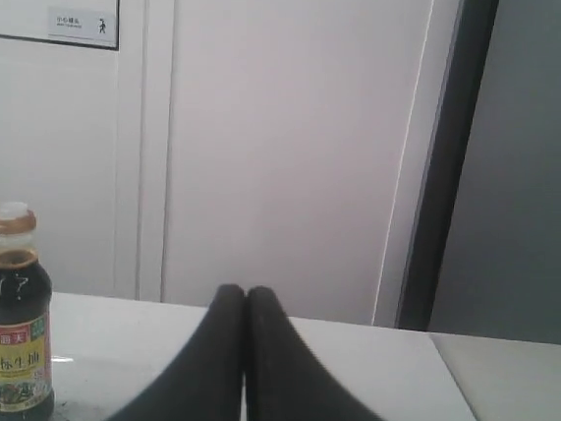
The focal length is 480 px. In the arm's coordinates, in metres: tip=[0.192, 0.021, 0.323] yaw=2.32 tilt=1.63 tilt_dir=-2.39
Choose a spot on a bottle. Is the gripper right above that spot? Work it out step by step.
Bottle: pixel (17, 342)
Going straight down, the gripper lands: below the picture
Gap right in the picture ≈ -0.206 m
Gap up in the picture ≈ 0.301 m
Picture right, in the arm's axes = (cos(yaw), sin(yaw)) = (cos(2.32), sin(2.32)) = (-0.681, 0.732)
Picture up, in the arm's axes = (-sin(yaw), cos(yaw)) = (-0.732, -0.681)
Move = gap right × picture right + gap up × picture up = -0.206 × (-0.681, 0.732) + 0.301 × (-0.732, -0.681) = (-0.080, -0.356) m
New position = tip + move = (0.192, 0.021) + (-0.080, -0.356) = (0.112, -0.335) m
Distance to move = √((-0.080)² + (-0.356)²) = 0.365 m
Lined up (within 0.02 m)? 0.365 ≥ 0.02, so no
